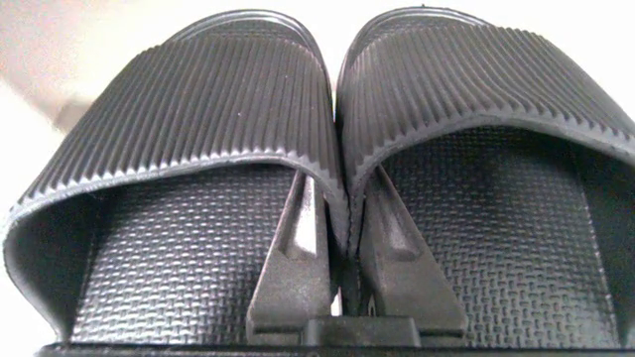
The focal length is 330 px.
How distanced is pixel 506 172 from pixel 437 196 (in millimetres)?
28

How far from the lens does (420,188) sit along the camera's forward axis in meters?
0.121

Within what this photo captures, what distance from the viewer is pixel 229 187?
0.115 m

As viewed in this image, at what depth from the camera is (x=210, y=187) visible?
115 millimetres

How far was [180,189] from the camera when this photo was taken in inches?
4.44

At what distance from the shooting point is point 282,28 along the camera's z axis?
153 mm

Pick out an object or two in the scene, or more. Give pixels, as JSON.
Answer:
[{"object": "black slippers", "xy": [328, 129]}]

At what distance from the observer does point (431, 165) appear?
0.123 metres

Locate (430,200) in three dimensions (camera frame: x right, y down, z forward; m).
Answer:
(0.041, 0.008, 0.119)

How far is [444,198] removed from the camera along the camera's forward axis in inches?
4.66

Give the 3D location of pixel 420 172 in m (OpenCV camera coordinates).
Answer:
(0.039, -0.002, 0.123)

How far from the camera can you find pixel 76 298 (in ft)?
0.324
